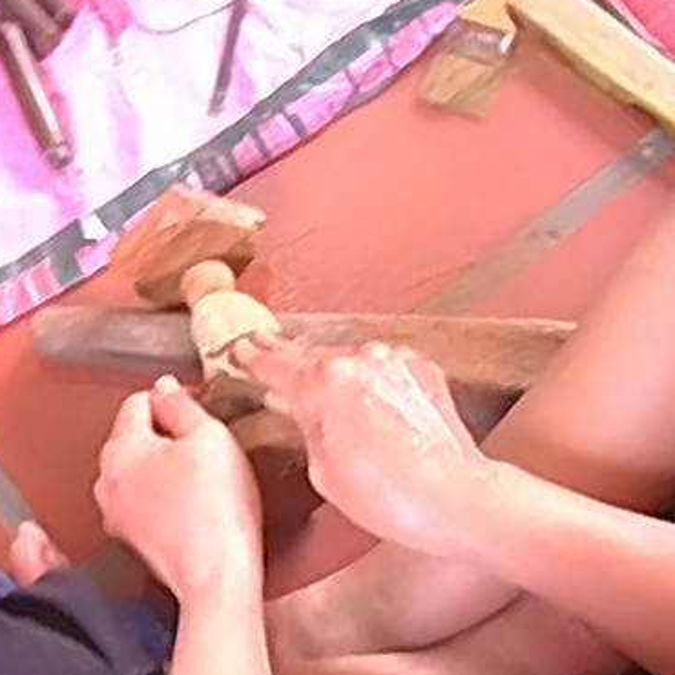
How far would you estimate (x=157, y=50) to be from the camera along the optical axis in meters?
0.786

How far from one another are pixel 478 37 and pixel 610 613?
0.435m

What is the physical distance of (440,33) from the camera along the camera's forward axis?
2.549ft

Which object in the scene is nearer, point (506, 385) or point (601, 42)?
point (506, 385)

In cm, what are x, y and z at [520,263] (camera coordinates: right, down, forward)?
(11.9, -4.8, 74.2)

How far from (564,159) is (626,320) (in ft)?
0.764

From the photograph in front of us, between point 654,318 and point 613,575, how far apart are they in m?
0.133

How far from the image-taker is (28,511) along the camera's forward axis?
27.04 inches

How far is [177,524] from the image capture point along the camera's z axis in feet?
1.778

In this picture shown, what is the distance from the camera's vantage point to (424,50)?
0.773 meters

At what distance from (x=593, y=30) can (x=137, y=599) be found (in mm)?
473

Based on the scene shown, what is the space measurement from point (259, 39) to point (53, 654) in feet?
1.498

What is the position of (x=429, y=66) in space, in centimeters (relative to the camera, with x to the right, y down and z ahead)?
(6.2, -18.3, 77.3)

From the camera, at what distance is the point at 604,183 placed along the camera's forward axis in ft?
2.463

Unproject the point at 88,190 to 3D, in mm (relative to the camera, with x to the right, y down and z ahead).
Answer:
(-163, -96, 746)

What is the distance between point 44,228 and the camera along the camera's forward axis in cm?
74.0

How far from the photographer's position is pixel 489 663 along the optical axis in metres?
0.577

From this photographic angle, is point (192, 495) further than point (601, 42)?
No

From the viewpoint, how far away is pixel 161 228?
65.6cm

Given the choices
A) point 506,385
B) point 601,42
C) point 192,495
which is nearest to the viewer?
point 192,495

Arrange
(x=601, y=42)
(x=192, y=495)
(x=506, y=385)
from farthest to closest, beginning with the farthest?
(x=601, y=42)
(x=506, y=385)
(x=192, y=495)

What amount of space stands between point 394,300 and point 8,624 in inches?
13.22

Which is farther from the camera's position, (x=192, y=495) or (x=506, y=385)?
(x=506, y=385)
